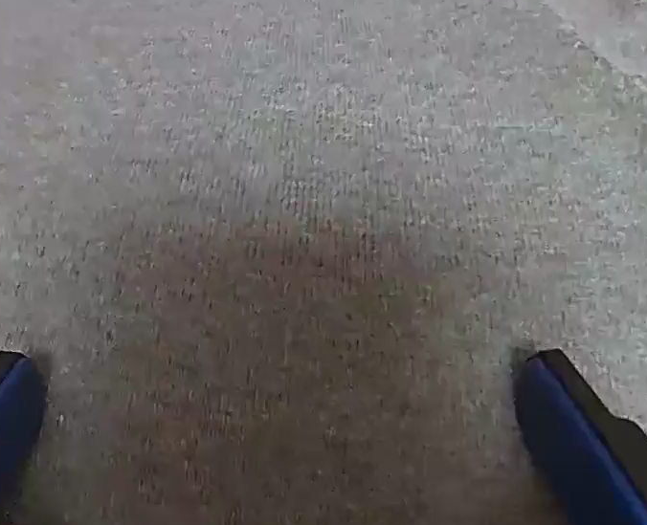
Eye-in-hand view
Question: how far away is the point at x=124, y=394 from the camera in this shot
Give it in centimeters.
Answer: It's roughly 11.2 cm from the lens.

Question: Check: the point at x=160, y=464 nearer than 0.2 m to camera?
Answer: Yes

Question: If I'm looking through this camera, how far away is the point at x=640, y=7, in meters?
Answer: The camera is 0.210 m from the point at x=640, y=7.

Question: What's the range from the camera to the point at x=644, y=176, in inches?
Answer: About 5.7 in.

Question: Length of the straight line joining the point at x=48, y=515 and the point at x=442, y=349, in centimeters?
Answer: 8.5 cm or so.

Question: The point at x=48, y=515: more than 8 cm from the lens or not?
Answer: Yes

